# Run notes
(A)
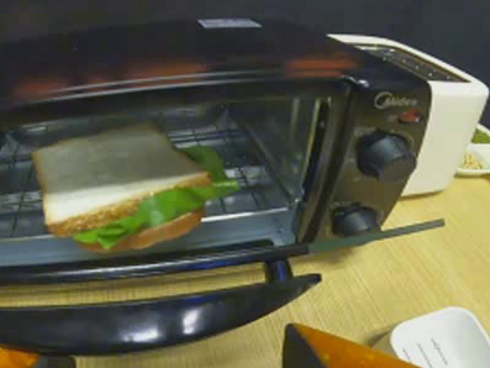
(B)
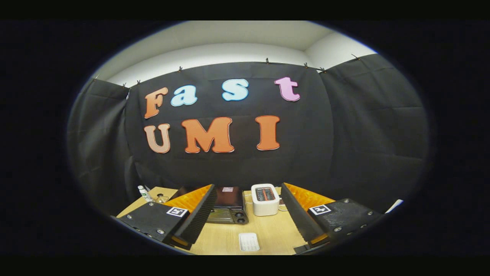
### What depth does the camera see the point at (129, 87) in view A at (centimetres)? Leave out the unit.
17.6

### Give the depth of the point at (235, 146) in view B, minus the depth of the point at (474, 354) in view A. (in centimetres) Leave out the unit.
64.9

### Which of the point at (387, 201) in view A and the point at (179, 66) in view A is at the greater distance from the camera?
point at (387, 201) in view A

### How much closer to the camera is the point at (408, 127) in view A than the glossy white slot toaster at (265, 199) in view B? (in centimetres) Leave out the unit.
28.4

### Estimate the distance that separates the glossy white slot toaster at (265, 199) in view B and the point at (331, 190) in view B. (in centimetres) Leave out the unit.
77.3

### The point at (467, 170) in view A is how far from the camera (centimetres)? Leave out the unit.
43.4

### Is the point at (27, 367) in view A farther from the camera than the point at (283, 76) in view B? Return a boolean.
false

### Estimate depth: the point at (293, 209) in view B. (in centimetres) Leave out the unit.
10.1

